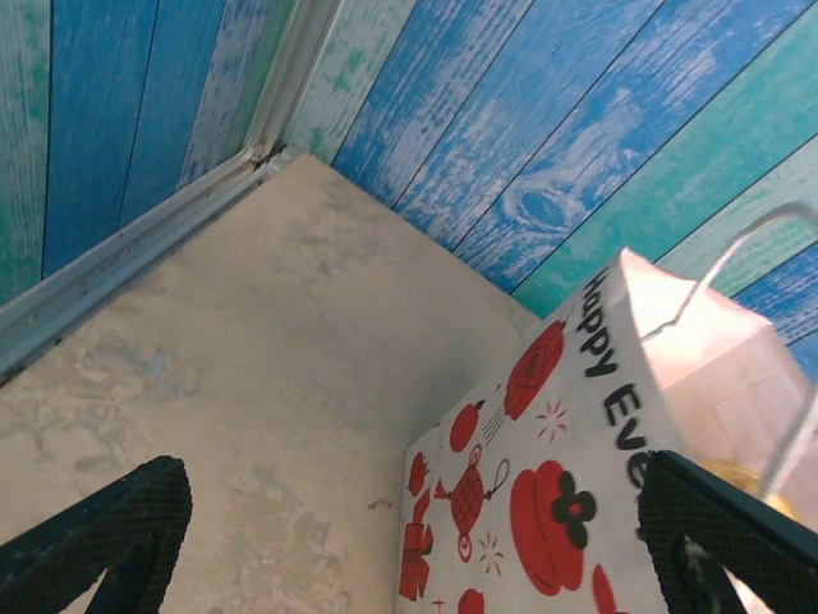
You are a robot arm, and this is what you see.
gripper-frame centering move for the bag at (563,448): right 7.0 centimetres / down 9.2 centimetres
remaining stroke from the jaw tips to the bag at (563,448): 10.9 centimetres
